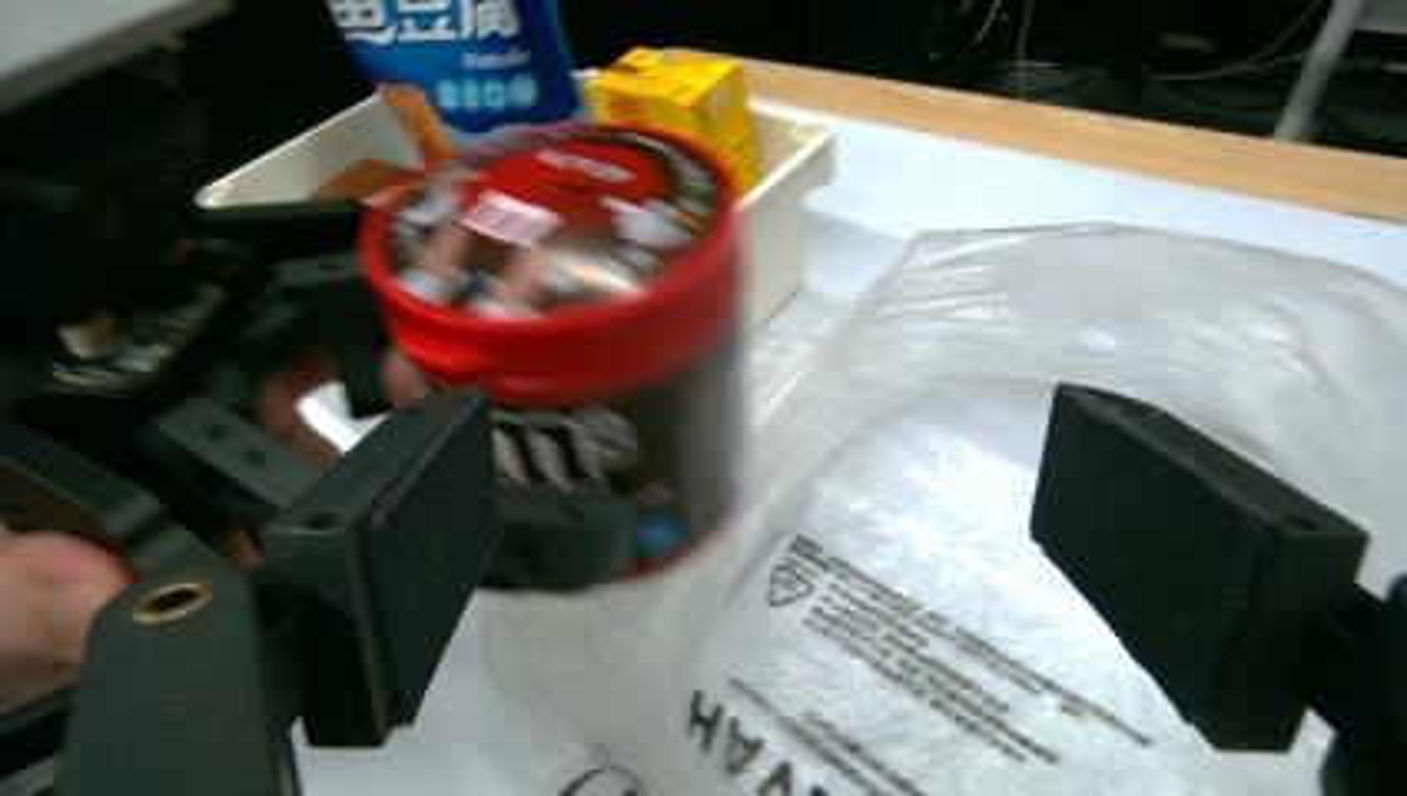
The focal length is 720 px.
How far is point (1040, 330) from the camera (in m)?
0.24
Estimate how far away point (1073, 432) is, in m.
0.09
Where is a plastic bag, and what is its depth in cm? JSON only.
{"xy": [867, 655], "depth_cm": 23.8}
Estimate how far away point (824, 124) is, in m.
0.32
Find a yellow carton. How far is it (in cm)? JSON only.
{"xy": [665, 91], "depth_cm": 31.2}
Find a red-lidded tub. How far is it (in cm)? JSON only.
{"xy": [555, 257], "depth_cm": 11.5}
